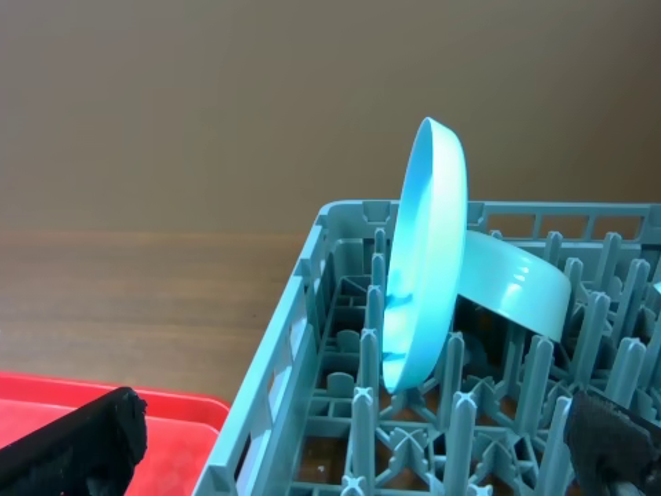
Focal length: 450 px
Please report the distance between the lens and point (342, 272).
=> Roughly 491 mm
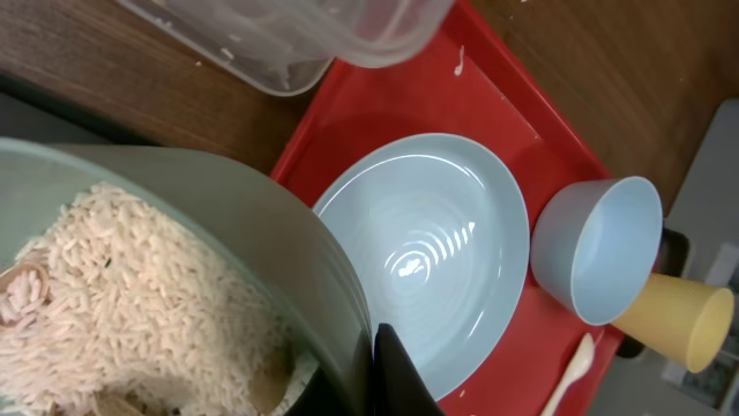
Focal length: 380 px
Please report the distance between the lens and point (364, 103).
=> Roughly 211 mm
